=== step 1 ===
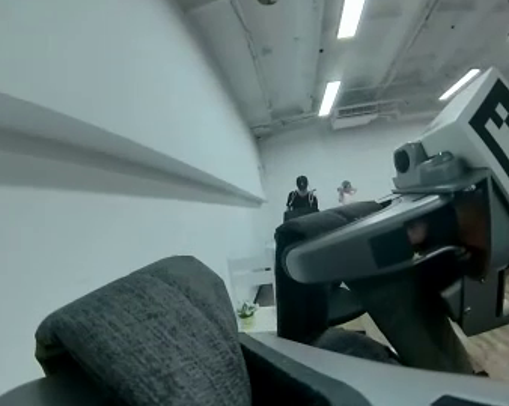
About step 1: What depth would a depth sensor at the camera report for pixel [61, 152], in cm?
56.4 cm
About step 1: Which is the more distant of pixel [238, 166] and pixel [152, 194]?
Pixel [238, 166]
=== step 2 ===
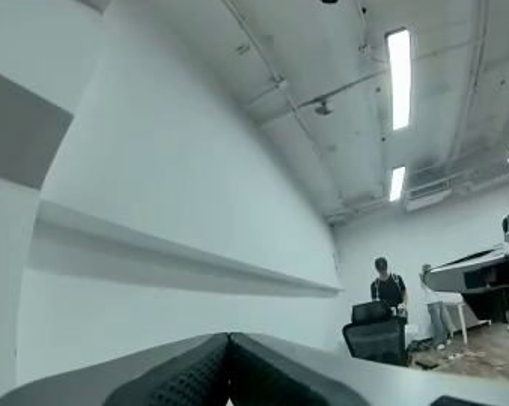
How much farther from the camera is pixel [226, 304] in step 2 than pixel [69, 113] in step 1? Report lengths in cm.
77.4 cm
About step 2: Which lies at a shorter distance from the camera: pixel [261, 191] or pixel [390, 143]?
Pixel [261, 191]
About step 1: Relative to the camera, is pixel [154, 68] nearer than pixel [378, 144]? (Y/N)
Y
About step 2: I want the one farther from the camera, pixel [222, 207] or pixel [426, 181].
Pixel [426, 181]
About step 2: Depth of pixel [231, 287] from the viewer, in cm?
132.9 cm
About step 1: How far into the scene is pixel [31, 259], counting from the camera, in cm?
40.7 cm
